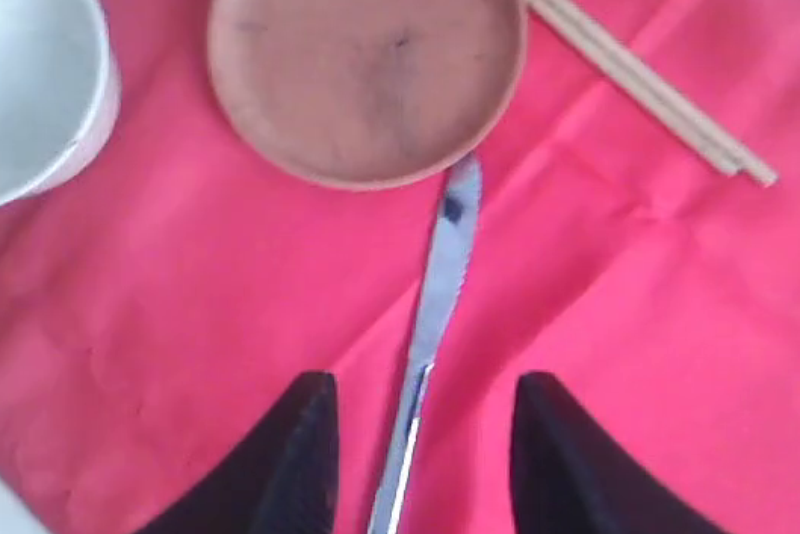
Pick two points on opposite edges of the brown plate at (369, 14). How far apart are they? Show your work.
True size ≈ 14.8 cm
Edge pixels: (209, 37), (525, 37)
Size in the image = 525 - 209 = 316 px
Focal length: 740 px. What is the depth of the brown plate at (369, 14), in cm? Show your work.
Distance = focal length * true size / size in the image = 740 * 14.8 / 316 = 34.7 cm
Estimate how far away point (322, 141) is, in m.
0.342
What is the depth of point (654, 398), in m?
0.303
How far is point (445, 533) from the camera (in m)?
0.305
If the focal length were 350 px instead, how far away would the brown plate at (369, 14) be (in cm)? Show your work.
Distance = focal length * true size / size in the image = 350 * 14.8 / 316 = 16.4 cm
